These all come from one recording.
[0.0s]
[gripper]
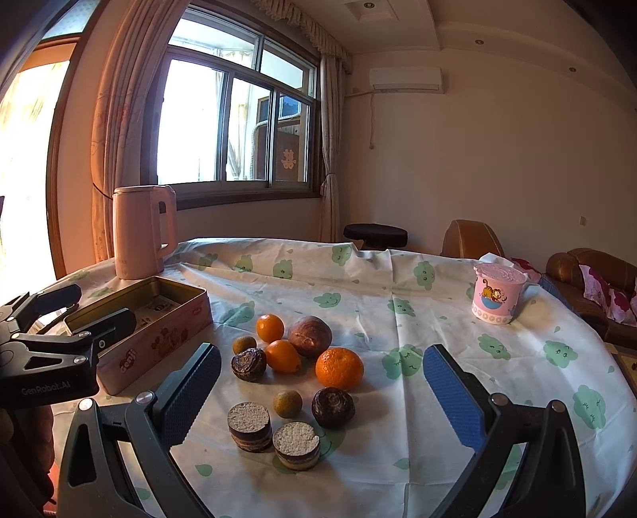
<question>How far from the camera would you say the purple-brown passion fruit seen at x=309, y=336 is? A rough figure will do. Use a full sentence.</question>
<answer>From the lens, the purple-brown passion fruit seen at x=309, y=336 is about 25 centimeters away.</answer>
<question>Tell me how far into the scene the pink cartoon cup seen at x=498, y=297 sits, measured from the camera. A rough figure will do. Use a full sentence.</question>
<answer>As far as I can tell, the pink cartoon cup seen at x=498, y=297 is 32 centimeters from the camera.</answer>
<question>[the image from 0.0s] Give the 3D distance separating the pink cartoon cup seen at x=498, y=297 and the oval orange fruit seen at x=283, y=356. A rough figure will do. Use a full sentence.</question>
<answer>In the real scene, the pink cartoon cup seen at x=498, y=297 and the oval orange fruit seen at x=283, y=356 are separated by 34 centimeters, point to point.</answer>
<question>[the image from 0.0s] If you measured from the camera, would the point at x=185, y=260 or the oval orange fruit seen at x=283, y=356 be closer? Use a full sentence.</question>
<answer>Of the point at x=185, y=260 and the oval orange fruit seen at x=283, y=356, the camera is closer to the oval orange fruit seen at x=283, y=356.</answer>
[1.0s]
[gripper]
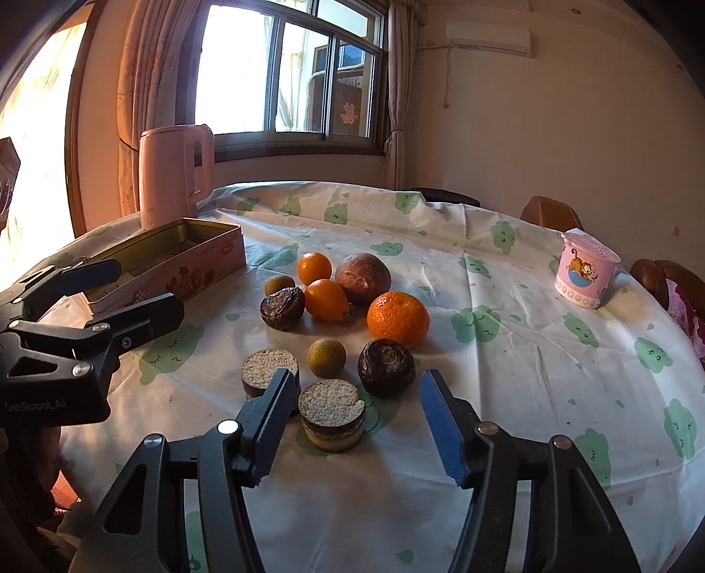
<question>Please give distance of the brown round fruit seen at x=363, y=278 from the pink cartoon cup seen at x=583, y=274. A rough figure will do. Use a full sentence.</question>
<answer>In the real scene, the brown round fruit seen at x=363, y=278 and the pink cartoon cup seen at x=583, y=274 are separated by 31 centimeters, point to point.</answer>
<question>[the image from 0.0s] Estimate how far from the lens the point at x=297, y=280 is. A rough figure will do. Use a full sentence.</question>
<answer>The depth of the point at x=297, y=280 is 49 centimeters.</answer>
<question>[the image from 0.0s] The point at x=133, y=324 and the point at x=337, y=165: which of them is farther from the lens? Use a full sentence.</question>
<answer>Ranking the point at x=133, y=324 and the point at x=337, y=165 by depth, the farther comes out as the point at x=337, y=165.</answer>
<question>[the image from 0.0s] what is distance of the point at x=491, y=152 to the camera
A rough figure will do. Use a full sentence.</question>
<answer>The camera is separated from the point at x=491, y=152 by 174 centimeters.</answer>
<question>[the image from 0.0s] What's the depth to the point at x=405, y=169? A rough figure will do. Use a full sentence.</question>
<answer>Relative to the camera, the point at x=405, y=169 sits at a depth of 226 centimeters.</answer>
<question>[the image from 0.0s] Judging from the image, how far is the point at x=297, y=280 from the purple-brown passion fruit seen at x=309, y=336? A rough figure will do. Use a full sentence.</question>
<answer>From the point at x=297, y=280 to the purple-brown passion fruit seen at x=309, y=336 it is 24 centimeters.</answer>
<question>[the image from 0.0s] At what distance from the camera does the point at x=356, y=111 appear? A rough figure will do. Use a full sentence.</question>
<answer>In camera coordinates, the point at x=356, y=111 has a depth of 228 centimeters.</answer>
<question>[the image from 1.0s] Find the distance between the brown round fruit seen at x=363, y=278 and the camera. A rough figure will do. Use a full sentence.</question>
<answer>Seen from the camera, the brown round fruit seen at x=363, y=278 lies at a depth of 22 centimeters.</answer>
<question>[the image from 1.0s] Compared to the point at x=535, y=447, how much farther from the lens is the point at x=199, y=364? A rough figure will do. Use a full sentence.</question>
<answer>The point at x=199, y=364 is more remote from the camera than the point at x=535, y=447 by 10 centimeters.</answer>
